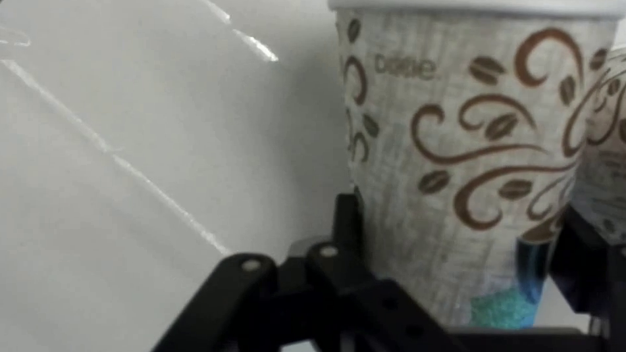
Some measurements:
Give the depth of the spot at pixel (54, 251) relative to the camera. ~19.7 cm
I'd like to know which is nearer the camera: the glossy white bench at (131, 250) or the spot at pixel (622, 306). the spot at pixel (622, 306)
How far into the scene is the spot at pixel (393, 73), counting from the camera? ~11.4 cm
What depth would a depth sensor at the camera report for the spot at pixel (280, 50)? ~18.3 cm
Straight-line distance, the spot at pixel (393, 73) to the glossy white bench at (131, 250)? ~13.4 cm
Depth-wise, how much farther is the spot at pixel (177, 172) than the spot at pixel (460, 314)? ~5.6 cm
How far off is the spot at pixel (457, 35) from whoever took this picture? ~10.3 cm
